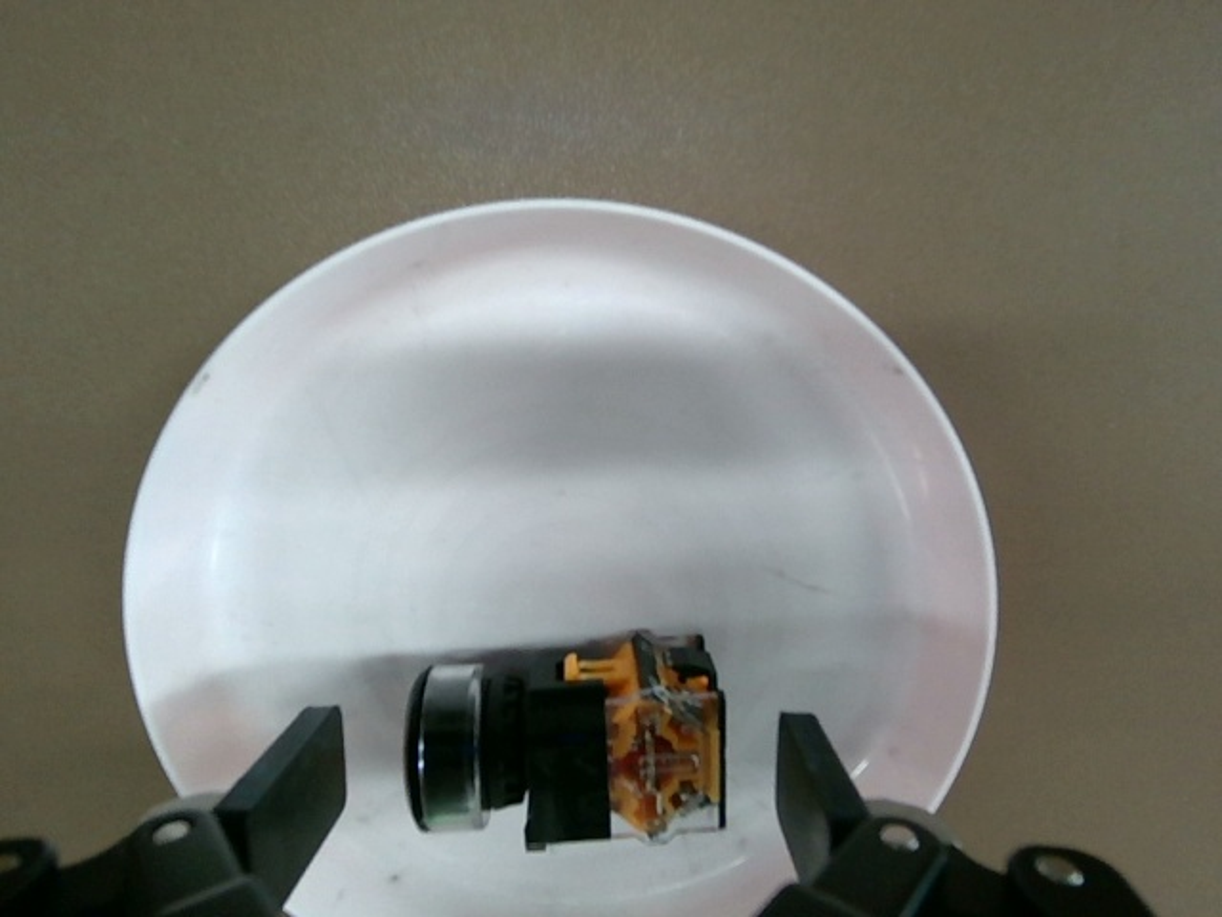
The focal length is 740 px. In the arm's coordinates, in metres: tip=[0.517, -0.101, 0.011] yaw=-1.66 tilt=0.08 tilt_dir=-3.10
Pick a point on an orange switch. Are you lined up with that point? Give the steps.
Orange switch: pixel (573, 749)
Spot straight below the gripper: (567, 730)
Gap right in the picture: about 0.002 m
Gap up in the picture: about 0.003 m
Picture right, in the arm's axes = (cos(yaw), sin(yaw)) = (cos(-1.66), sin(-1.66)) = (-0.089, -0.996)
Picture up, in the arm's axes = (-sin(yaw), cos(yaw)) = (0.996, -0.089)
Move = gap right * picture right + gap up * picture up = 0.002 * (-0.089, -0.996) + 0.003 * (0.996, -0.089) = (0.003, -0.002) m
New position = tip + move = (0.517, -0.101) + (0.003, -0.002) = (0.520, -0.103) m
Length of the move = sqrt(0.003^2 + (-0.002)^2) = 0.004 m
Lined up (within 0.02 m)? 0.004 < 0.02, so yes
